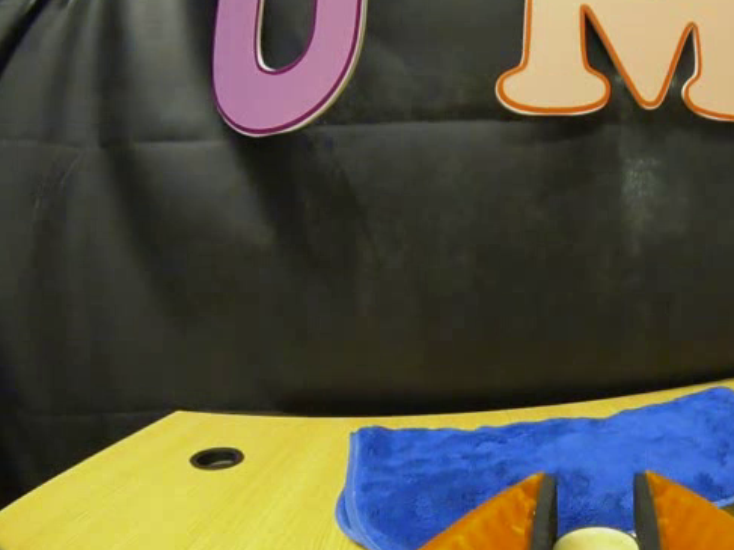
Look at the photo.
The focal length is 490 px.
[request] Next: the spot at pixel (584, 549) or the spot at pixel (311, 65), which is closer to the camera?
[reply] the spot at pixel (584, 549)
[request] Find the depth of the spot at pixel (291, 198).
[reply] around 0.526m
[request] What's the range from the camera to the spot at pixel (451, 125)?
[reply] around 0.470m
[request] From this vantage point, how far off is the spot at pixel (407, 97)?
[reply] around 0.477m
